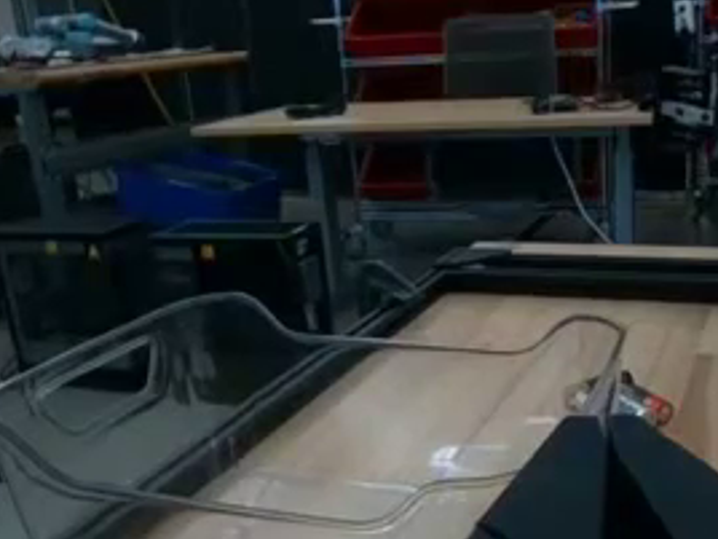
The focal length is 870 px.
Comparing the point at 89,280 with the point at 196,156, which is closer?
the point at 89,280

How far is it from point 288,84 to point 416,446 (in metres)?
3.835

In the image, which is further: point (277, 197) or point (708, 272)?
point (277, 197)

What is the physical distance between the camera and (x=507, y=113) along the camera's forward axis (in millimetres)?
3047

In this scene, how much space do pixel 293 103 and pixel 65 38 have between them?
3.254 ft

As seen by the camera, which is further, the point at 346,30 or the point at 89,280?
the point at 346,30

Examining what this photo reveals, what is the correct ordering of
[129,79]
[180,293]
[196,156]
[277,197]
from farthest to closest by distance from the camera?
[129,79]
[196,156]
[277,197]
[180,293]

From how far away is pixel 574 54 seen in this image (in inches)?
133.39

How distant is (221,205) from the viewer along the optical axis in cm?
339.2

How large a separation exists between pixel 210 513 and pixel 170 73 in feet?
13.051

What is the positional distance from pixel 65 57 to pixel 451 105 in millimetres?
1632

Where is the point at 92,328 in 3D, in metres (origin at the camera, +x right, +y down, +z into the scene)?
(-0.833, 0.193, 2.968)

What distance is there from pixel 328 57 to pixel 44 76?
1.231 metres

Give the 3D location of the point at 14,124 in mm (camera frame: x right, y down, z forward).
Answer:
(-1397, -595, 3933)

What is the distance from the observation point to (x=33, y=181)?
3.683m

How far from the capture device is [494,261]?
0.858 metres

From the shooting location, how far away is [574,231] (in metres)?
3.395

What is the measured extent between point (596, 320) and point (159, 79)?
12.655ft

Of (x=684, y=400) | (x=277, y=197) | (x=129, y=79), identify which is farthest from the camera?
(x=129, y=79)

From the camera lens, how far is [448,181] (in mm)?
3643

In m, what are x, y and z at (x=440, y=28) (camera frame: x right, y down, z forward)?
(0.362, -1.033, 3.766)

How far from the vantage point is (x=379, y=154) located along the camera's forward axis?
149.64 inches

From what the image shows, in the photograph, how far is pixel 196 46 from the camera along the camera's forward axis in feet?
14.593
